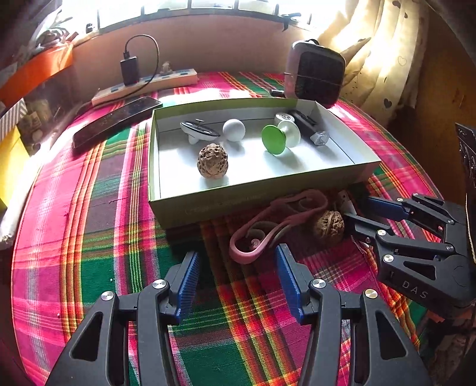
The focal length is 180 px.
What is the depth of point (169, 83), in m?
0.32
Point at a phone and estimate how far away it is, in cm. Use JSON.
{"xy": [137, 110], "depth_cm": 23.4}
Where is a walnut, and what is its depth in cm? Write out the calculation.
Location: (212, 164)
Opposite edges: (212, 143), (212, 178)
Size in pixels = 178 - 143 = 35 px
Physical size ~ 3.0 cm
Depth = focal length * physical size / size in pixels = 180 * 3.0 / 35 = 15.4 cm
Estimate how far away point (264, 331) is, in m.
0.10
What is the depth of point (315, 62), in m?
0.23
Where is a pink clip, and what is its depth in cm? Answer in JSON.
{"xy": [265, 232], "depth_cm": 13.4}
